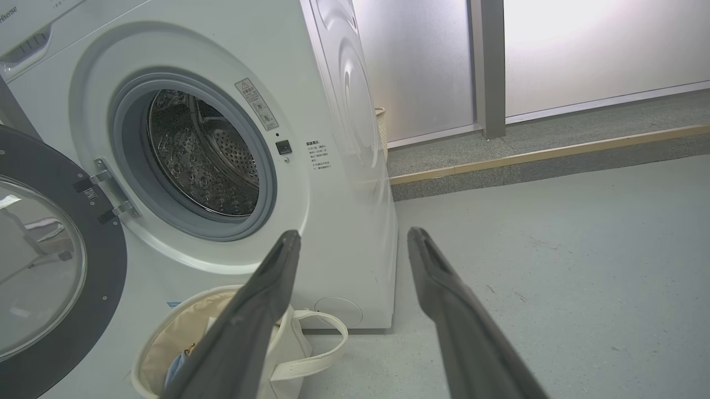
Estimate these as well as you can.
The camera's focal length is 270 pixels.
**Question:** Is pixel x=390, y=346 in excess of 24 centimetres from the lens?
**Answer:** yes

